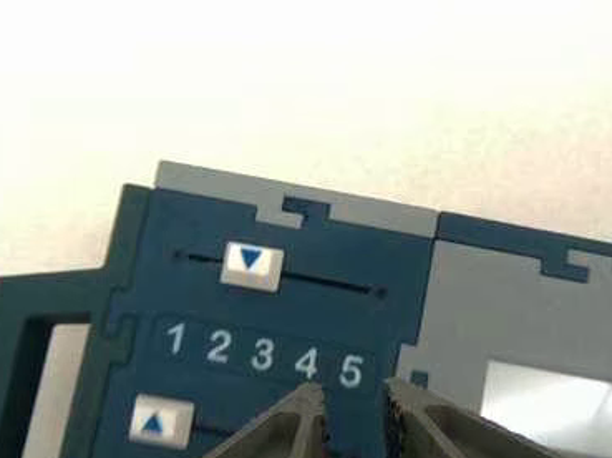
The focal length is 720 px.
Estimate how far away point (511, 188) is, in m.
0.338
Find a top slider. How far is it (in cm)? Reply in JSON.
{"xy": [249, 261], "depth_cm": 24.2}
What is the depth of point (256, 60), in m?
0.349
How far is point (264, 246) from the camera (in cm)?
24.6
